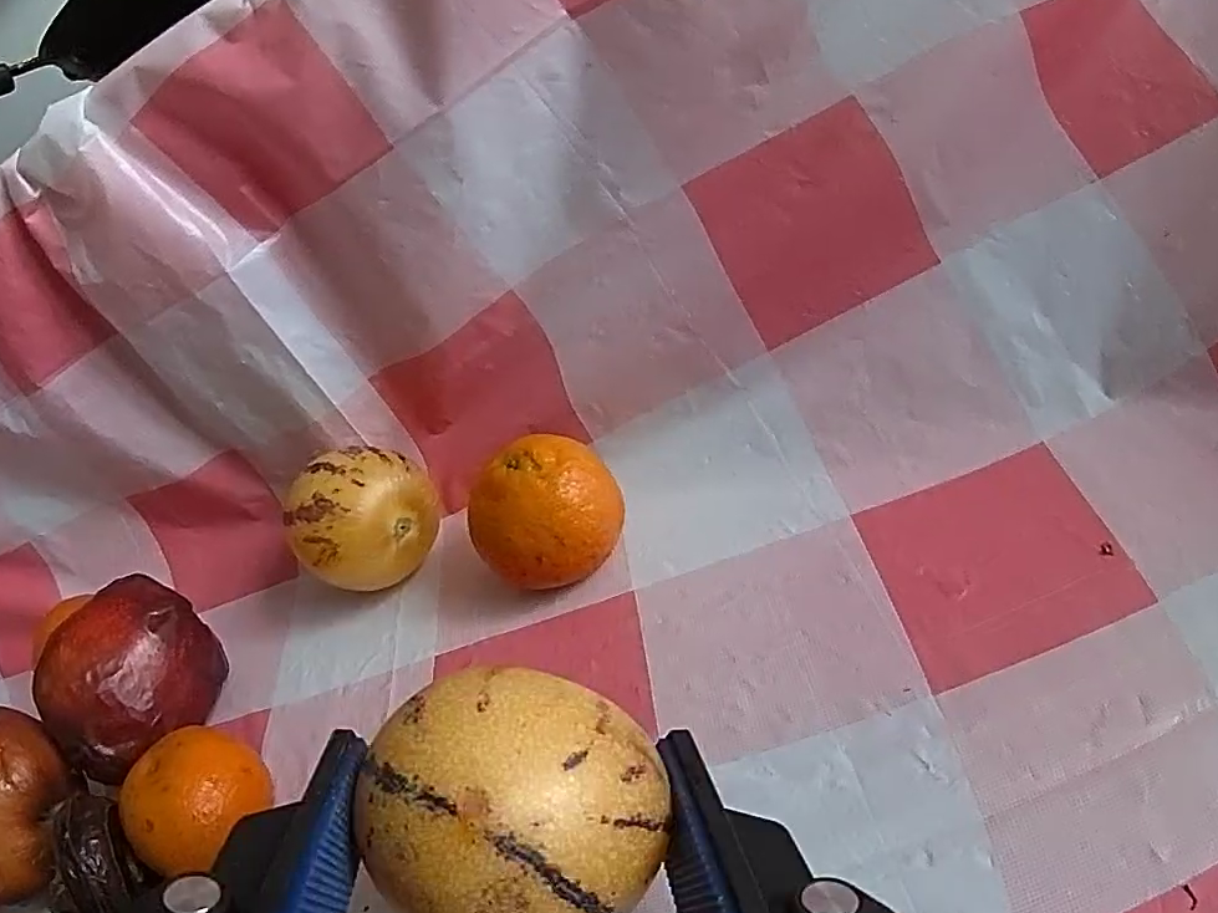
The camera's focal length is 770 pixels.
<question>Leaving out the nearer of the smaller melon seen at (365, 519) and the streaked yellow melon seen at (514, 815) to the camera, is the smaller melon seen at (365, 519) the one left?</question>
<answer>Yes.</answer>
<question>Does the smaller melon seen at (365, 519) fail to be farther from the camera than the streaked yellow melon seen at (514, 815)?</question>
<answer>No.</answer>
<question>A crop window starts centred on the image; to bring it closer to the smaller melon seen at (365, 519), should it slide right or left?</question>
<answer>Left.</answer>
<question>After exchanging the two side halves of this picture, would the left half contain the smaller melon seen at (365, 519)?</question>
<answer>No.</answer>
